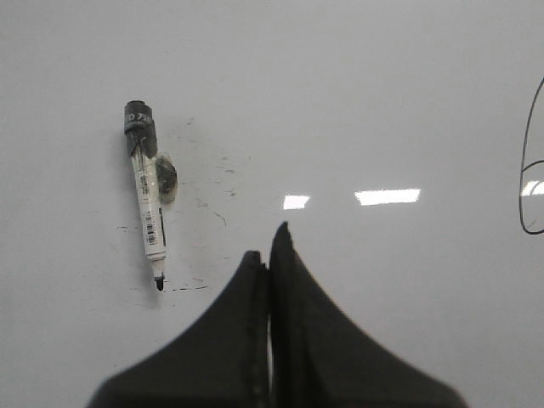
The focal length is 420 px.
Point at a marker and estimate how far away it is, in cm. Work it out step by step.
Position in the image: (140, 133)
Edge pixels: (135, 100), (163, 282)
Apparent size = √((163 - 135)² + (282 - 100)²) = 184 px
True size ≈ 13.3 cm
Distance from the camera = focal length · true size / apparent size = 420 · 13.3 / 184 = 30.4 cm
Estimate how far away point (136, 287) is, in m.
0.317
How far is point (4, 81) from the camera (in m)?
0.328
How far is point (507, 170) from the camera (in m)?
0.335
